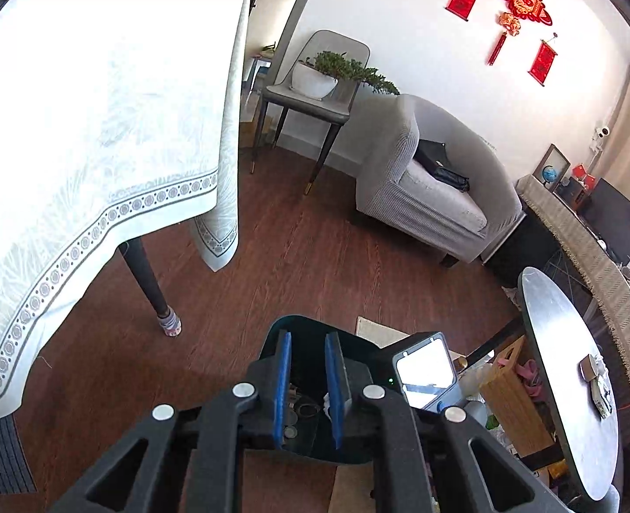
Prompt: Depth of pixel (358, 372) from the viewer?
[A] 162 millimetres
[B] 88 millimetres
Response: [B] 88 millimetres

Prompt: Pixel (377, 254) — depth?
[A] 1154 millimetres
[B] 1918 millimetres
[C] 3188 millimetres
[D] 694 millimetres
Response: [A] 1154 millimetres

Prompt: Tell me if pixel (486, 117) is nearer to the camera than 3000 millimetres.
[A] Yes
[B] No
Response: [A] Yes

Prompt: How far from pixel (246, 206) is pixel (377, 254)?
[A] 5802 millimetres
[B] 592 millimetres
[C] 1267 millimetres
[D] 2711 millimetres
Response: [B] 592 millimetres

Prompt: I'd like the distance from the camera to pixel (235, 366).
[A] 601 millimetres
[B] 1086 millimetres
Response: [A] 601 millimetres

Prompt: What's the range from the camera to pixel (379, 45)?
[A] 299 millimetres
[B] 1131 millimetres
[C] 582 millimetres
[D] 154 millimetres
Response: [B] 1131 millimetres

